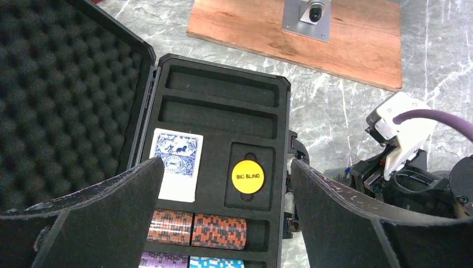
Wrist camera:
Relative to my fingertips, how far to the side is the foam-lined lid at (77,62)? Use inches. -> Looks like 7.3 in to the left.
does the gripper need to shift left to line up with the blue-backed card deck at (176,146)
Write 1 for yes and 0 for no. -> 1
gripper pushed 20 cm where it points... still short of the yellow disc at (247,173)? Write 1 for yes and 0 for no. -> 0
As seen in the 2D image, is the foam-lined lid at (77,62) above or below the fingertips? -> In the 2D image, the foam-lined lid at (77,62) is above the fingertips.
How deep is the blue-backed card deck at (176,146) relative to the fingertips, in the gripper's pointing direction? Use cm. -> It's 11.1 cm.
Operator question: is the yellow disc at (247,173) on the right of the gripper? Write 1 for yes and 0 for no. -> 1
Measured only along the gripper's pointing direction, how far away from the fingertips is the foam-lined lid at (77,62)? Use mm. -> About 165 mm, forward only.
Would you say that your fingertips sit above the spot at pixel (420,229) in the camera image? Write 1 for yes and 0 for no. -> 1.
